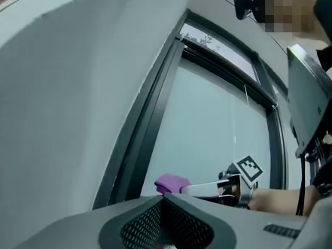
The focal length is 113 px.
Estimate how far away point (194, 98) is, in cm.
50.2
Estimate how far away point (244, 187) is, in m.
0.188
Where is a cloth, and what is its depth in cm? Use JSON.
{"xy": [172, 183], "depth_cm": 25.0}
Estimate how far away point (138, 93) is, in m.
0.317
